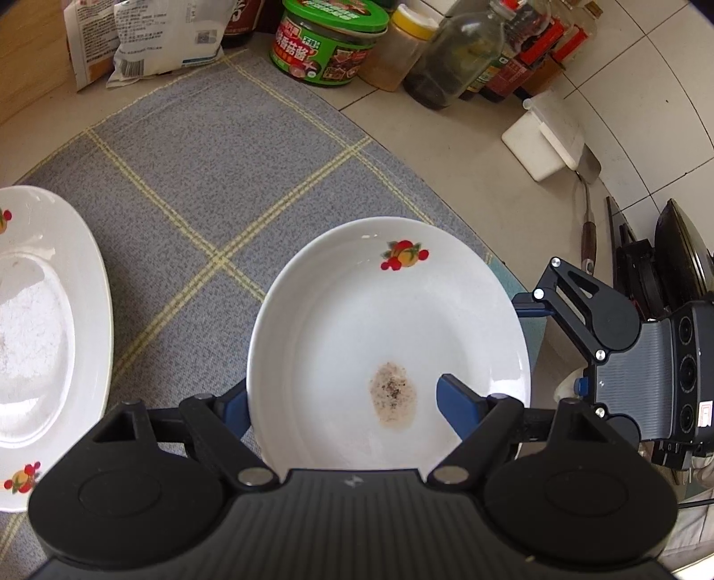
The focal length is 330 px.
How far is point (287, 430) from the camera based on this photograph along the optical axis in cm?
13.6

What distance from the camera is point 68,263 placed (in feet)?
0.432

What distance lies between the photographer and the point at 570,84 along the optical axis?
1.650 feet

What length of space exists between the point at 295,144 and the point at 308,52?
0.325 feet

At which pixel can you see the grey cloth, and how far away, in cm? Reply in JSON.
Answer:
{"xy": [214, 179], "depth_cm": 20.2}

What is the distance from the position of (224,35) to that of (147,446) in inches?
13.52

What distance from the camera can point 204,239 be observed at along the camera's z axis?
0.188 meters

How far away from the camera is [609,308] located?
18.0cm

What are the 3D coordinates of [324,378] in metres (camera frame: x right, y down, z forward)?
(-0.014, 0.038, 0.158)

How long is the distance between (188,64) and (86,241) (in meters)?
0.192

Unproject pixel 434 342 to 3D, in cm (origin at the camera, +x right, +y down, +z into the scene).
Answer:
(4.9, 2.5, 19.4)

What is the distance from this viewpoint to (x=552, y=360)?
0.306 m

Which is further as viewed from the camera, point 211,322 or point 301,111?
point 301,111

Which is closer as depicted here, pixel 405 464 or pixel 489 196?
pixel 405 464

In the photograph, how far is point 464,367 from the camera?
0.199 m

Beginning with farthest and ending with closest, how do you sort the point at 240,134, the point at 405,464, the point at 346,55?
1. the point at 346,55
2. the point at 240,134
3. the point at 405,464

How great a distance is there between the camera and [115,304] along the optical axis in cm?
15.5

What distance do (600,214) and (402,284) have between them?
60.5cm
